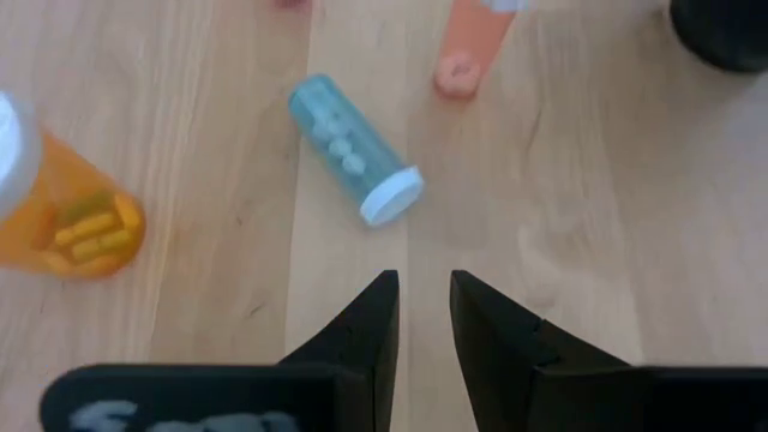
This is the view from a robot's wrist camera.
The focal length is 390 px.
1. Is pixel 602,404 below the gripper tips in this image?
yes
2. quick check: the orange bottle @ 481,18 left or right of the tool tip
right
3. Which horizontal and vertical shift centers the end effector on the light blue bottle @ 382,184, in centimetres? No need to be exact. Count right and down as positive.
(-1, -2)
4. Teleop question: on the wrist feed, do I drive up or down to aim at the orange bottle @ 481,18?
up
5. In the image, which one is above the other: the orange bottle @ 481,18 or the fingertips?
the orange bottle @ 481,18
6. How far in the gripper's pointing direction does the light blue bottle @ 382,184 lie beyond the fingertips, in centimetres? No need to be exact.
4
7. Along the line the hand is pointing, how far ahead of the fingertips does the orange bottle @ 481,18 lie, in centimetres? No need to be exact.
6
